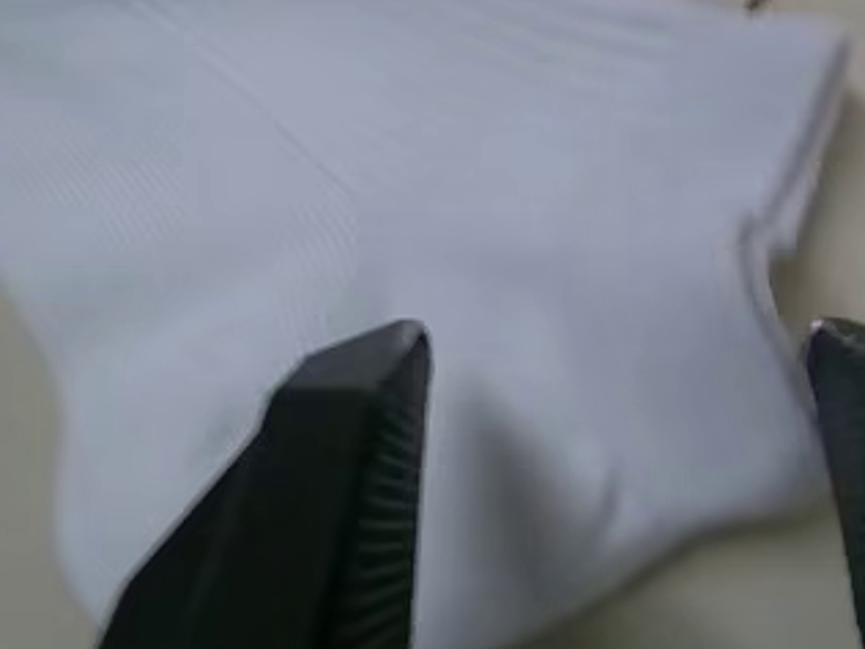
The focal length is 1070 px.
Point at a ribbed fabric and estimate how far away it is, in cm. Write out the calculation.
Position in the image: (220, 165)
Endpoints: (30, 325), (749, 17)
Size in pixels = √((749 − 30)² + (325 − 17)²) = 782 px
True size ≈ 10.6 cm
Distance = focal length × true size ÷ size in pixels = 1070 × 10.6 ÷ 782 = 14.5 cm
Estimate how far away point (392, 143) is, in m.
0.145
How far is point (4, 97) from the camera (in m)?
0.174
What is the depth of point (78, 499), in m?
0.130
